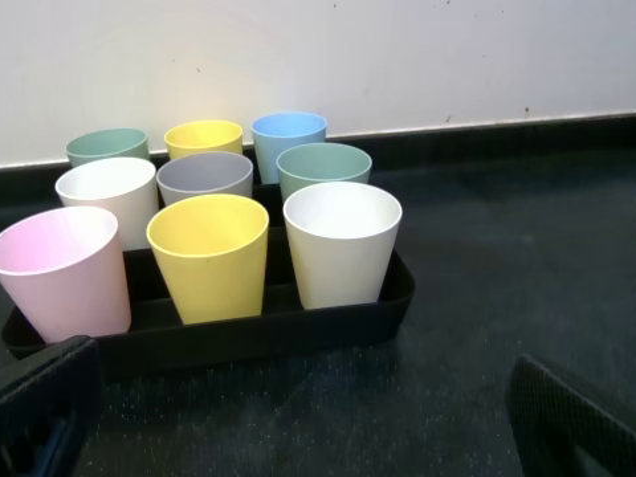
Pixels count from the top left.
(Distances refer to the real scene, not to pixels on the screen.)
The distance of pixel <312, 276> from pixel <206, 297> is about seven centimetres.
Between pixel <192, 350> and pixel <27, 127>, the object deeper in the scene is pixel <27, 127>.
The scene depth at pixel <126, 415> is twenty-five centimetres.
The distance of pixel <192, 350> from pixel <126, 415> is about five centimetres.
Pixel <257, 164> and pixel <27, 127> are twenty-five centimetres apart.
